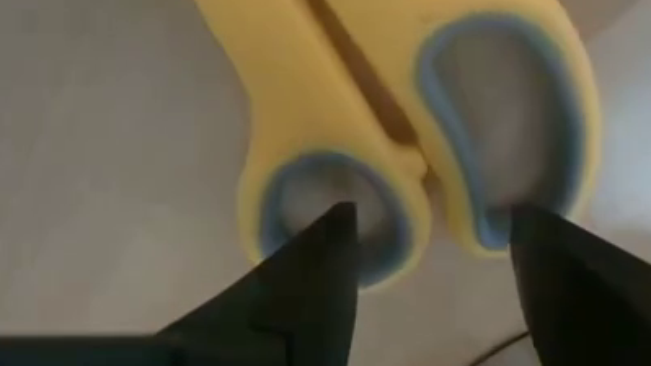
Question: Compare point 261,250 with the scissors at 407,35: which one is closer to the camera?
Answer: Closer: the scissors at 407,35

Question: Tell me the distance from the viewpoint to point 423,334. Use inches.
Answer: About 6.2 inches from the camera.

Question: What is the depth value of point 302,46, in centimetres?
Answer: Around 7.5 centimetres.

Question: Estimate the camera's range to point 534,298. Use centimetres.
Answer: Depth: 9.2 centimetres.

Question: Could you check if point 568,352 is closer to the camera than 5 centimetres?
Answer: no

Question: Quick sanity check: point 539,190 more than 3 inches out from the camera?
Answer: yes

